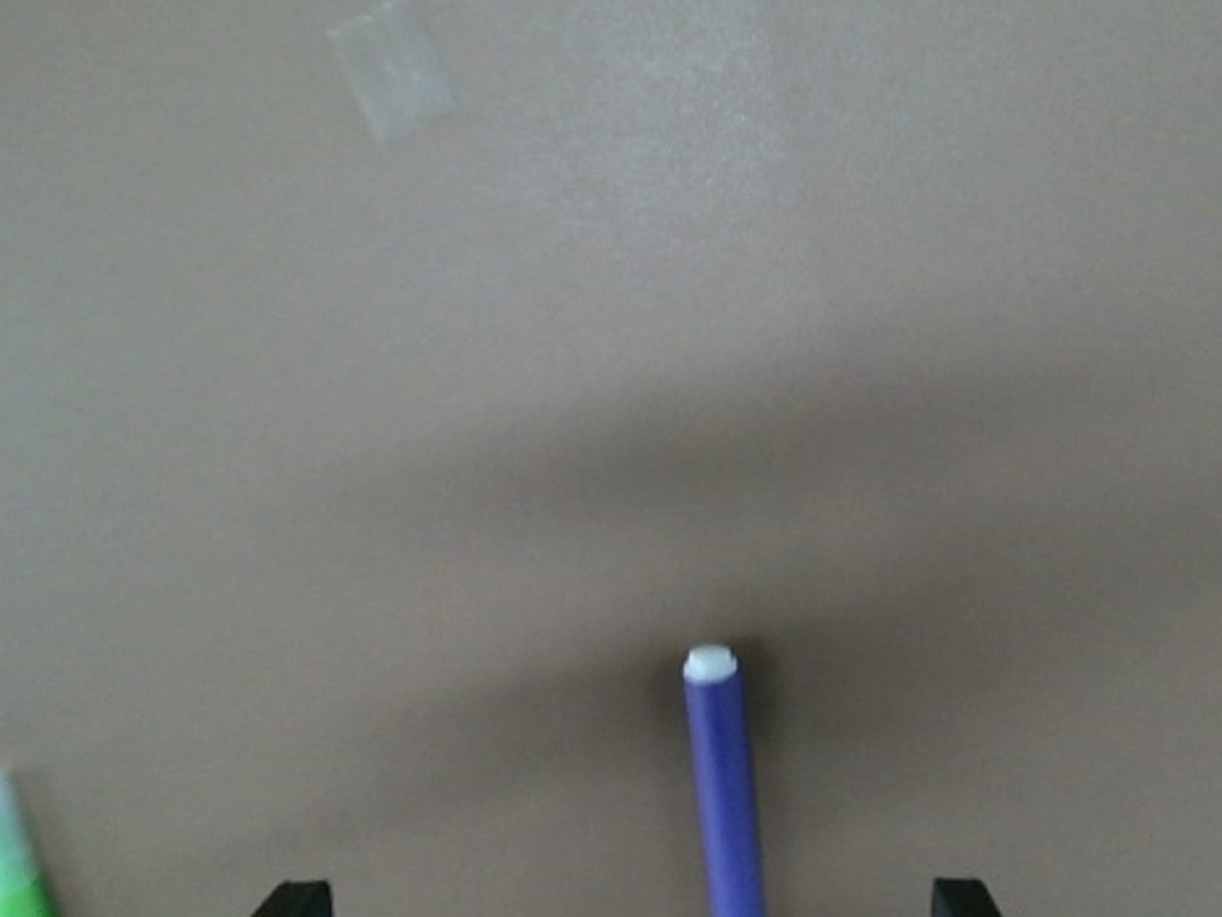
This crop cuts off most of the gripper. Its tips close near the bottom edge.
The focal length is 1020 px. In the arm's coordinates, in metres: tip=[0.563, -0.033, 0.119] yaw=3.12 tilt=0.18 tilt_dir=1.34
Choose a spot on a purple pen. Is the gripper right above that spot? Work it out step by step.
Purple pen: at (708, 667)
Going straight down, the gripper lands at: (677, 621)
Error right in the image ≈ 0.009 m
Error up in the image ≈ -0.010 m
Image right, in the arm's axes = (cos(yaw), sin(yaw)) = (cos(3.12), sin(3.12)) = (-1.000, 0.022)
Image up, in the arm's axes = (-sin(yaw), cos(yaw)) = (-0.022, -1.000)
Move = error right × image right + error up × image up = 0.009 × (-1.000, 0.022) + (-0.010) × (-0.022, -1.000) = (-0.009, 0.010) m
New position = tip + move = (0.563, -0.033) + (-0.009, 0.010) = (0.554, -0.023) m
Distance to move = √((-0.009)² + 0.010²) = 0.013 m
Lined up (within 0.02 m)? 0.013 < 0.02, so yes
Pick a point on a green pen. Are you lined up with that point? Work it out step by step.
Green pen: at (6, 889)
Going straight down, the gripper lands at: (677, 621)
Error right in the image ≈ -0.206 m
Error up in the image ≈ -0.079 m
Image right, in the arm's axes = (cos(yaw), sin(yaw)) = (cos(3.12), sin(3.12)) = (-1.000, 0.022)
Image up, in the arm's axes = (-sin(yaw), cos(yaw)) = (-0.022, -1.000)
Move = error right × image right + error up × image up = -0.206 × (-1.000, 0.022) + (-0.079) × (-0.022, -1.000) = (0.208, 0.074) m
New position = tip + move = (0.563, -0.033) + (0.208, 0.074) = (0.771, 0.041) m
Distance to move = √(0.208² + 0.074²) = 0.221 m
Lined up (within 0.02 m)? 0.221 ≥ 0.02, so no
